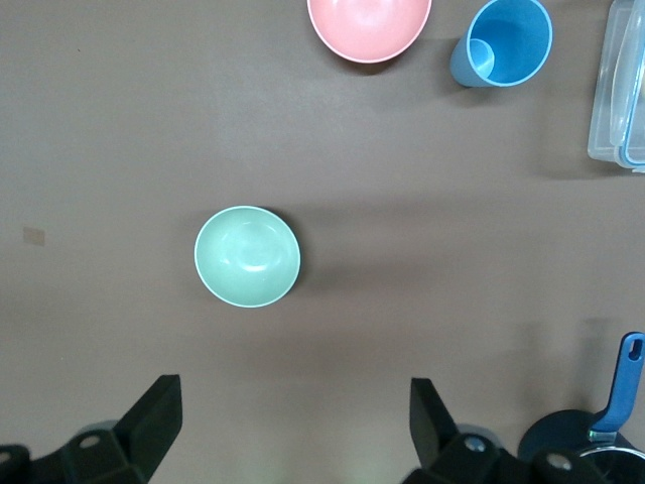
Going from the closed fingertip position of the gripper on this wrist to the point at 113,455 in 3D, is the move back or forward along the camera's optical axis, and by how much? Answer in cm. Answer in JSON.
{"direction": "back", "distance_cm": 6.3}

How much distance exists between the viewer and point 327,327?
0.578m

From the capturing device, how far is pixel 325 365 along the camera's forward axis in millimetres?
592

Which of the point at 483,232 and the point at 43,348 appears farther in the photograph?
the point at 43,348

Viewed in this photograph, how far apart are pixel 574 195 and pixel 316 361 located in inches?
17.04

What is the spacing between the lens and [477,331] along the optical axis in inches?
22.58

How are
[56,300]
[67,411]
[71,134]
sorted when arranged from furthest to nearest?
[67,411] → [56,300] → [71,134]

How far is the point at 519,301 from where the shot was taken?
56.2 centimetres

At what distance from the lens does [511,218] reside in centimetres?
53.3

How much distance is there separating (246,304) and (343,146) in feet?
0.794

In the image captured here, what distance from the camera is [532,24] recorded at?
1.298ft

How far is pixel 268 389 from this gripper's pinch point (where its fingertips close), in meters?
0.477

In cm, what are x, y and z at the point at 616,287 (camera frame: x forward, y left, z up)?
(55.4, -41.8, -6.4)

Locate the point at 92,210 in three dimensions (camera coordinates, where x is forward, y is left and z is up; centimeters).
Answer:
(54.1, 32.5, 4.7)

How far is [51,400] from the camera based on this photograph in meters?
0.616

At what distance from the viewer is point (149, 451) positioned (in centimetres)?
12.2

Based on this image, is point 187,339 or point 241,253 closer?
point 241,253

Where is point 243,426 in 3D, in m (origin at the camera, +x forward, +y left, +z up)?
(0.621, 0.131, -0.292)

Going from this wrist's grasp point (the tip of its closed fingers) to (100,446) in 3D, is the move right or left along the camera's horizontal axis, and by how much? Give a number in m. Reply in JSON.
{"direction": "left", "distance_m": 0.049}

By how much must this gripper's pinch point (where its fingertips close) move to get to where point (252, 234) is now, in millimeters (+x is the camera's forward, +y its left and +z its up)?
(375, 89, 72)

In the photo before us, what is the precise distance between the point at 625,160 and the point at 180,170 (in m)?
0.544

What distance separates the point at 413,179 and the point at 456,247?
0.113m

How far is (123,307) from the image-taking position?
57.5 cm

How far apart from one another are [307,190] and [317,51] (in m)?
0.174

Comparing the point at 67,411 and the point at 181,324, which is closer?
the point at 181,324

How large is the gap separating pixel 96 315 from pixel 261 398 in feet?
0.918

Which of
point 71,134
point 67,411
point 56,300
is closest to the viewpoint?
point 71,134
